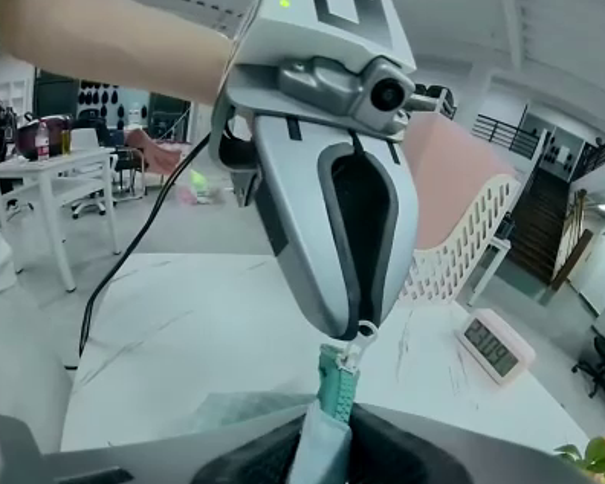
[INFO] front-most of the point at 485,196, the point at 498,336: the point at 498,336
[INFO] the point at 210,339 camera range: 10.4 inches
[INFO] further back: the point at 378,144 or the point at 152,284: the point at 152,284
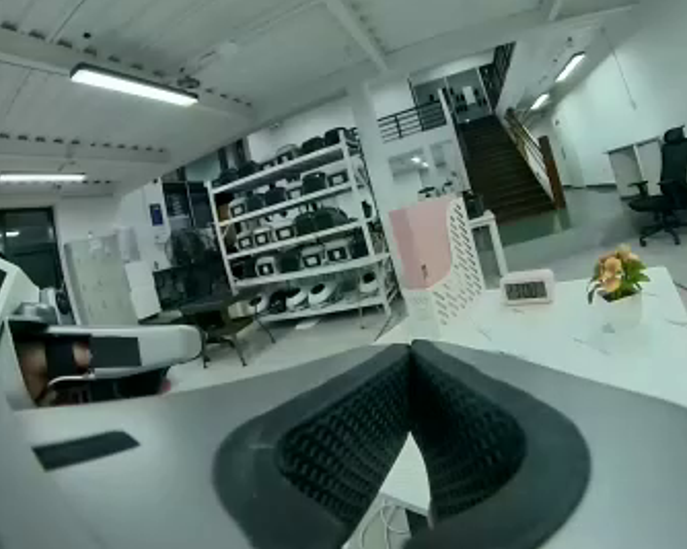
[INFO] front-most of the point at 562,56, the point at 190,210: the point at 562,56
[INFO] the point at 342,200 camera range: 138.2 inches
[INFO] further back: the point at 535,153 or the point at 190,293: the point at 190,293
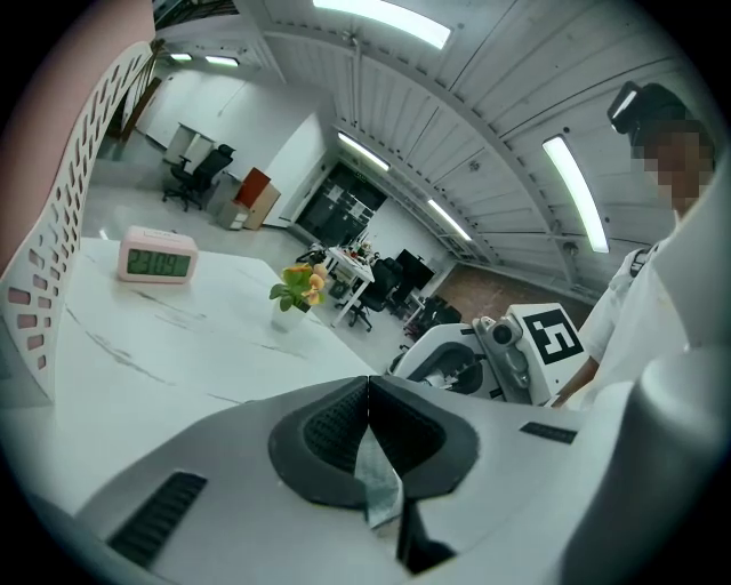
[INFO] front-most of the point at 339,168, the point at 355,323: the point at 355,323
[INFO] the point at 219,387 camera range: 6.4 inches
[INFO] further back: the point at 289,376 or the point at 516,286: the point at 516,286
